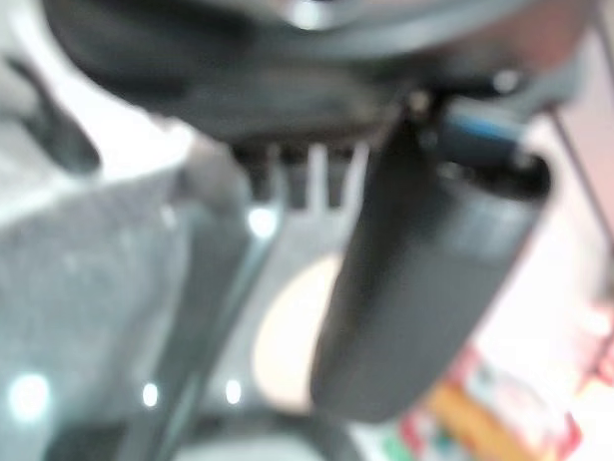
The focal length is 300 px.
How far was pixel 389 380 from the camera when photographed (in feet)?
0.28

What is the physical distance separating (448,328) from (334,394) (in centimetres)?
5.0

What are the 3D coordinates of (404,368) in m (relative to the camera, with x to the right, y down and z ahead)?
(0.027, 0.038, 0.082)

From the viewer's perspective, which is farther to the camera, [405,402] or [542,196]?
[405,402]

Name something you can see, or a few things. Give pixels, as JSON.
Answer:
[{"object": "plate", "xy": [290, 336]}]

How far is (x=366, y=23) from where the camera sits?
0.133 ft

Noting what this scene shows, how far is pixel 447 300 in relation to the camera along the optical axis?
64 millimetres

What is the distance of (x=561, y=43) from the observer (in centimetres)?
4.4

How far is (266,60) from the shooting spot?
4.7 cm

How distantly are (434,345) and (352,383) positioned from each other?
0.104 feet

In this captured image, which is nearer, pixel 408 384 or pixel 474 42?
pixel 474 42

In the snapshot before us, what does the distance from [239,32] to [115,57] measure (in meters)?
0.02

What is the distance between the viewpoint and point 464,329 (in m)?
0.07

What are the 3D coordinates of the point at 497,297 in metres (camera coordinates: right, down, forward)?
(0.042, 0.015, 0.064)

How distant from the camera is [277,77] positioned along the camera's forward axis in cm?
5.0

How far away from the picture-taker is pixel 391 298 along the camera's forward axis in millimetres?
69

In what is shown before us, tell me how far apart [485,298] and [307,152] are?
9.0cm

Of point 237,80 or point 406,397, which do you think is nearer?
point 237,80
